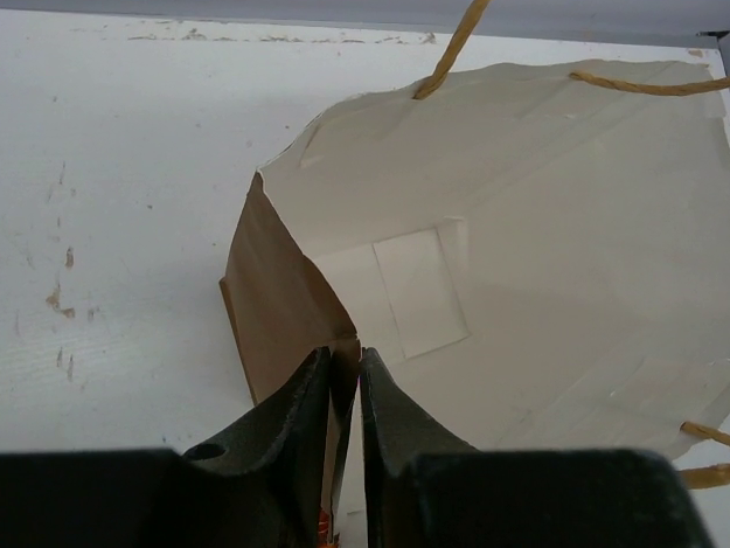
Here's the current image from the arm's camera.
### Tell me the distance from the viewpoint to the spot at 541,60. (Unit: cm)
51.1 cm

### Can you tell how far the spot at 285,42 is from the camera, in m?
0.420 m

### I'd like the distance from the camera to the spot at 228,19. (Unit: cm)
41.1 cm

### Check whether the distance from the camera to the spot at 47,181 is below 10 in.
no

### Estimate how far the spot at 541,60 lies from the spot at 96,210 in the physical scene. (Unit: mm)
479 mm

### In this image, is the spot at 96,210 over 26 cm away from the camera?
yes

